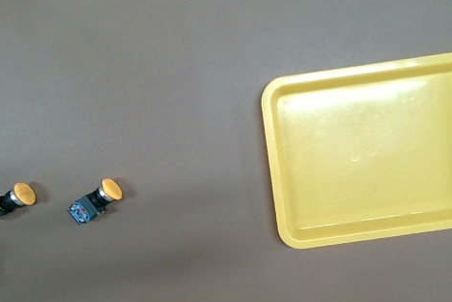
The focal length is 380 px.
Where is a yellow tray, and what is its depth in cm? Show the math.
Pixel: (379, 145)
Endpoints: (370, 65), (393, 235)
Size in the image = √((393 − 370)² + (235 − 65)²) = 172 px
Real size ≈ 26.3 cm
Distance = focal length × real size / size in the image = 380 × 26.3 / 172 = 58.1 cm
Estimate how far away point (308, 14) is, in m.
0.548
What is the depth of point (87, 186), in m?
0.601
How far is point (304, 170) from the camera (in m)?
0.598
